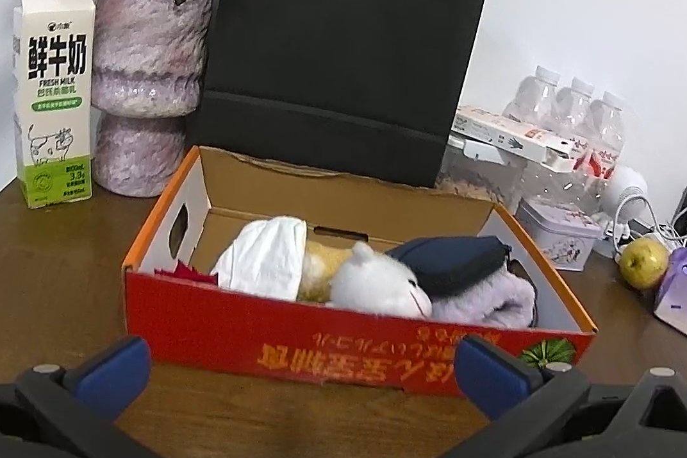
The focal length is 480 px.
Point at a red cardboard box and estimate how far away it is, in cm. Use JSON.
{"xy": [196, 324], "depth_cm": 27.9}
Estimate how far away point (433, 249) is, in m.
0.347
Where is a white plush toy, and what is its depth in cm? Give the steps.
Pixel: (370, 281)
Edge pixels: (336, 272), (419, 287)
Size in pixels = sqrt((419 - 336)^2 + (287 - 272)^2) = 84 px
Real size ≈ 5.2 cm
Depth = focal length * real size / size in pixels = 480 * 5.2 / 84 = 29.7 cm
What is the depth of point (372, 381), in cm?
30.5
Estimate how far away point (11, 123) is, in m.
0.558
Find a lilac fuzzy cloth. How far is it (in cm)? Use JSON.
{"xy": [502, 301], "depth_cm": 31.9}
